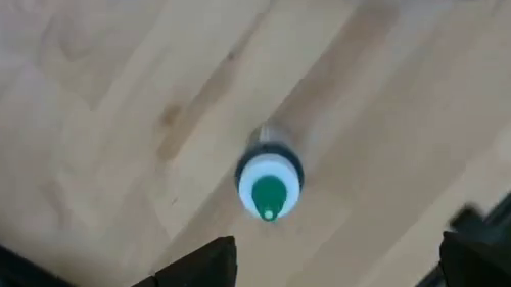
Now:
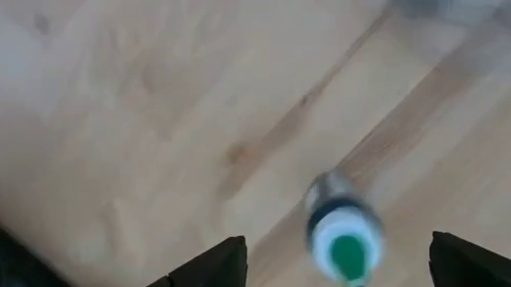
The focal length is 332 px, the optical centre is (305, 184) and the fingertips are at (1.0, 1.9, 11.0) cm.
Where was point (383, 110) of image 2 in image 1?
[309, 60]
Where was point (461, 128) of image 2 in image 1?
[383, 72]
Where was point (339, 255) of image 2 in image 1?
[258, 193]
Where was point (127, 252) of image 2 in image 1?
[78, 225]
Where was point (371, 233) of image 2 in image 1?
[292, 173]
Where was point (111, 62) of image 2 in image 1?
[22, 32]
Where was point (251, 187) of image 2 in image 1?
[192, 146]
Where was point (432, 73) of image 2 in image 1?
[351, 18]
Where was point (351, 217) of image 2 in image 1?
[272, 160]
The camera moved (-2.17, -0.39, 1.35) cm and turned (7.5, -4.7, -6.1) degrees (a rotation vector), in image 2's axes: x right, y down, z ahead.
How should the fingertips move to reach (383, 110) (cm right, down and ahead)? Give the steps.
Match in image 1: (309, 60)
Lens distortion: small
Without the rotation = (309, 60) rotated by (-7.5, 4.7, 6.1) degrees = (346, 109)
Parallax in x = 346 − 383 = -37 px
Pixels from centre = 346 − 305 = 41 px
Depth = (focal length × move right − pixels from centre × move ahead) ÷ parallax = (332 × (-2.17) − 41 × 1.35) ÷ (-37) = (-720.44 − 55.35) ÷ (-37) = -775.79 ÷ (-37) = 21.0 cm
Right of the camera = (x − centre x) × depth ÷ focal length = (383 − 305) × 21.0 ÷ 332 = 4.9 cm
Down from the camera = (y − centre y) × depth ÷ focal length = (110 − 184) × 21.0 ÷ 332 = -4.7 cm
From the fingertips = (right, down, depth) − fingertips = (4.9, -4.7, 21.0) − (1.0, 1.9, 11.0) = (3.9, -6.6, 10.0) cm
Between the fingers? no
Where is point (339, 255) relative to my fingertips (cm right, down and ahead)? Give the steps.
Match in image 1: (258, 193)
Lens distortion: small
Without the rotation = (258, 193) rotated by (-7.5, 4.7, 6.1) degrees = (282, 233)
Parallax in x = 282 − 339 = -57 px
Pixels from centre = 282 − 305 = -23 px
Depth = (focal length × move right − pixels from centre × move ahead) ÷ parallax = (332 × (-2.17) − (-23) × 1.35) ÷ (-57) = (-720.44 − (-31.05)) ÷ (-57) = -689.39 ÷ (-57) = 12.1 cm
Right of the camera = (x − centre x) × depth ÷ focal length = (339 − 305) × 12.1 ÷ 332 = 1.2 cm
Down from the camera = (y − centre y) × depth ÷ focal length = (255 − 184) × 12.1 ÷ 332 = 2.6 cm
From the fingertips = (right, down, depth) − fingertips = (1.2, 2.6, 12.1) − (1.0, 1.9, 11.0) = (0.2, 0.7, 1.1) cm
Between the fingers? maybe
